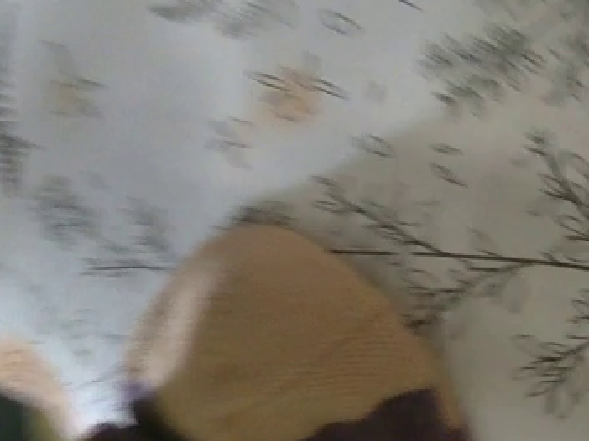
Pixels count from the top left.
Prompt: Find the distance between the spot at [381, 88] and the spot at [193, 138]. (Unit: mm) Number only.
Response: 44

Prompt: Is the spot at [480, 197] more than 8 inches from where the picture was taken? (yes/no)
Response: No

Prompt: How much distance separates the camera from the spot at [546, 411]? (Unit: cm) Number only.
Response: 11.1

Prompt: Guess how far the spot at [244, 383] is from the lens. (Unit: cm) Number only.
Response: 12.6

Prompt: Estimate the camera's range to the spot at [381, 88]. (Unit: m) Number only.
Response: 0.119

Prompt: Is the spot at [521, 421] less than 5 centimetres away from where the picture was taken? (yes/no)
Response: No

